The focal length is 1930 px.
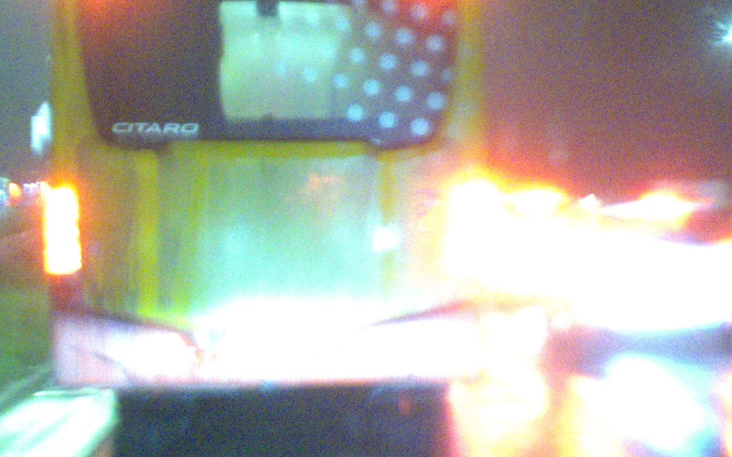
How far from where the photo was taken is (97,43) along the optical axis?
10.8m

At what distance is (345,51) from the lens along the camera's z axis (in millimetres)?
10755

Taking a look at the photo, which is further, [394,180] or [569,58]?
[569,58]

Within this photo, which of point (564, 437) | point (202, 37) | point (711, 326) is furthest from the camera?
point (711, 326)

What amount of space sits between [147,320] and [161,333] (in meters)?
0.12

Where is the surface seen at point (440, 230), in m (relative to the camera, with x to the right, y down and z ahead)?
(0.41, 0.01, 10.75)

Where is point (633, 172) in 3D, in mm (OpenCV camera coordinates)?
(2497, -513, 17915)

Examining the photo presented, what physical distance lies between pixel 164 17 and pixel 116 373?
199 cm

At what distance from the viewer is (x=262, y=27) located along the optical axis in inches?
422

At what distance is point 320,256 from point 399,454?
4.14 ft

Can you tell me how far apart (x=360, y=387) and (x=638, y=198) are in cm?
790

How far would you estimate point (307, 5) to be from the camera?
35.2ft

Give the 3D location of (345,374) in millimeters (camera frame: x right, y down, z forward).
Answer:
(-116, 811, 10785)

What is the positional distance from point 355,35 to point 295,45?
0.34 meters

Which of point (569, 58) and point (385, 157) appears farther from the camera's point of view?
point (569, 58)

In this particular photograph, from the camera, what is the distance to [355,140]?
35.3 ft

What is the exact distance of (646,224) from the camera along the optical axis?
59.2 ft

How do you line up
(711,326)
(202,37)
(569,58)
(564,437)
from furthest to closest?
(569,58) > (711,326) > (564,437) > (202,37)

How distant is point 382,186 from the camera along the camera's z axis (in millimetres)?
10749

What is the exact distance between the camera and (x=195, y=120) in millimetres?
10720

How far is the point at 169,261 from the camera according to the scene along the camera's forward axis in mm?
10748

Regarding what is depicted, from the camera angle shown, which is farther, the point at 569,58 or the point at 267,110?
the point at 569,58

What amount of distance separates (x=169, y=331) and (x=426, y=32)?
2193 millimetres
